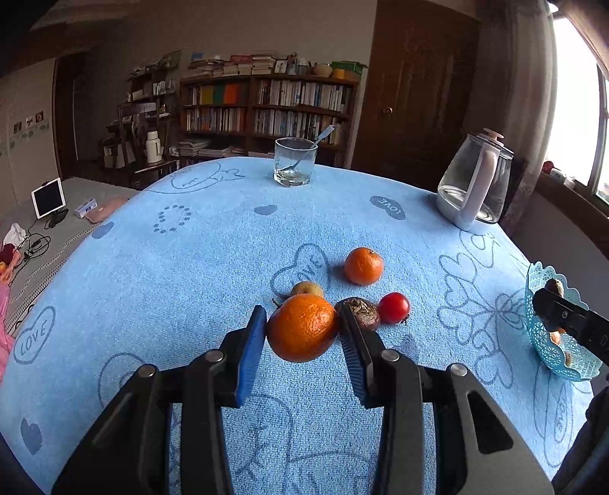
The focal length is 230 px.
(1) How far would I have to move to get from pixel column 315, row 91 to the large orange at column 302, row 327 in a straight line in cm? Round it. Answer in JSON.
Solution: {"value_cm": 183}
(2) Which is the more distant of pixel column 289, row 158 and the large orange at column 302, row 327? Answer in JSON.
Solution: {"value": "pixel column 289, row 158"}
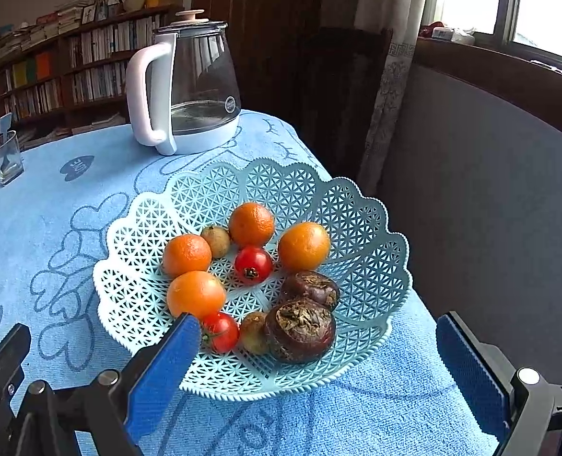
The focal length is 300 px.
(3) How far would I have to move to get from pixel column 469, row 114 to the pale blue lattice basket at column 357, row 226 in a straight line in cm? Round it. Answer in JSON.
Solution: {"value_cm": 66}
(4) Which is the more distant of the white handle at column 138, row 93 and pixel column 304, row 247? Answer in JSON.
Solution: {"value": "white handle at column 138, row 93"}
